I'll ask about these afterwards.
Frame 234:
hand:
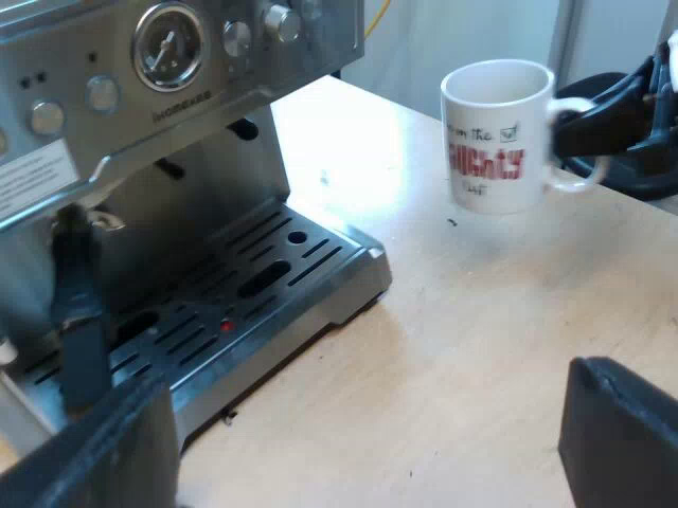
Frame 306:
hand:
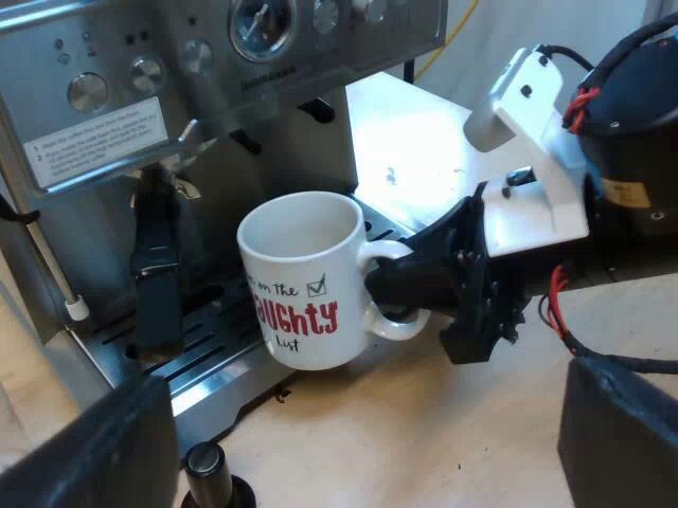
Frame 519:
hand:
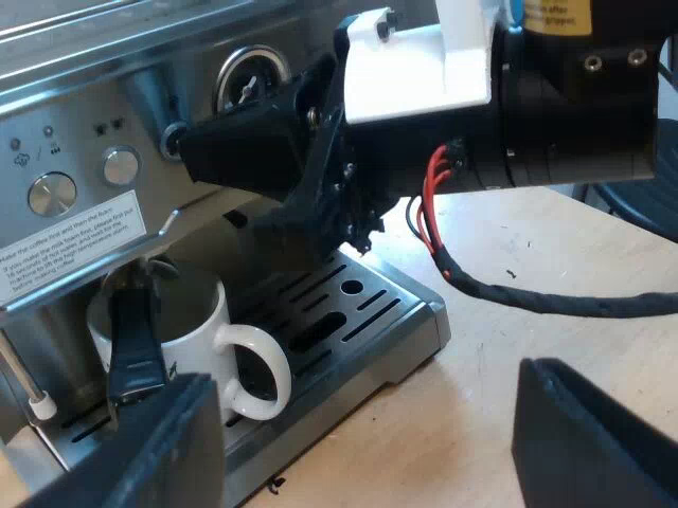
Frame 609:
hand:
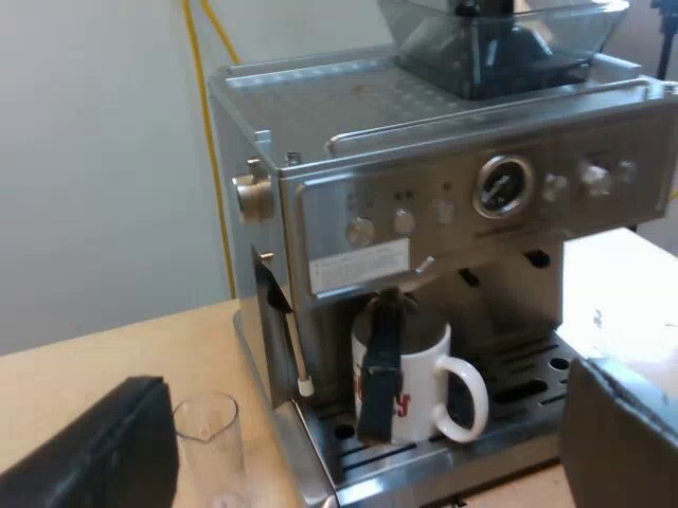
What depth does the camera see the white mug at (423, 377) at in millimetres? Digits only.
499
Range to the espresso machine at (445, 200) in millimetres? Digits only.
417
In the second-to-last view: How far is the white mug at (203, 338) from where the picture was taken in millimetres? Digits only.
373
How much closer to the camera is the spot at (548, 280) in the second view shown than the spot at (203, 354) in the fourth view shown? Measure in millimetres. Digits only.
409
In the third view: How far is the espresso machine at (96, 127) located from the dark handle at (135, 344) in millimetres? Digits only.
100
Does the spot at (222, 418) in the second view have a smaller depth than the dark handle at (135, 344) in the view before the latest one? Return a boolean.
False
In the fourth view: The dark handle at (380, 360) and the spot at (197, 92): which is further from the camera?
spot at (197, 92)
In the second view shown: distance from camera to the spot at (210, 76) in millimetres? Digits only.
343
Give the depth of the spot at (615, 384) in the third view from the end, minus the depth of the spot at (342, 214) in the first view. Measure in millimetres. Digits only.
-581
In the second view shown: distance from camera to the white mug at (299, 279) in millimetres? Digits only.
383
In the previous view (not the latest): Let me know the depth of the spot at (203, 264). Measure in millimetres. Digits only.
475
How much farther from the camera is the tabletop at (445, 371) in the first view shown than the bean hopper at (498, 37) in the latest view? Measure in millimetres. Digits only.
86
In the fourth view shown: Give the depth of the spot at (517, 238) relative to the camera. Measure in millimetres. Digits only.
455
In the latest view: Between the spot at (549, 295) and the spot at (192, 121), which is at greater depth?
spot at (192, 121)
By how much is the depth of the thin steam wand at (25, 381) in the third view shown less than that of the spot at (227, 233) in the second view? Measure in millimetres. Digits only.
157
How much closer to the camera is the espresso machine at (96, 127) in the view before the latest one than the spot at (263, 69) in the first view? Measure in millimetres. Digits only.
127
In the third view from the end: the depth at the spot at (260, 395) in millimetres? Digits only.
506
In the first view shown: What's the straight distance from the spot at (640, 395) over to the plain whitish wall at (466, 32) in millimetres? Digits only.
1422
